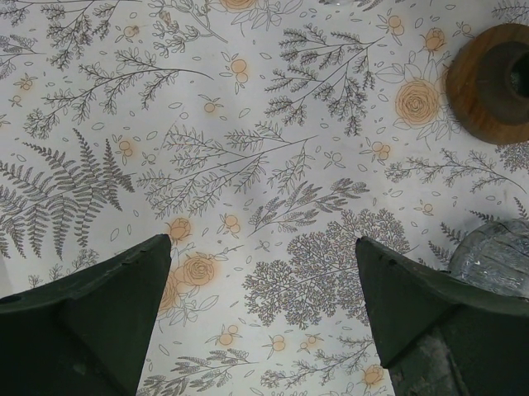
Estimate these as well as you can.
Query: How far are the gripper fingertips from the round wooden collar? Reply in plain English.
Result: Distance from the fingertips to the round wooden collar: 24.7 cm.
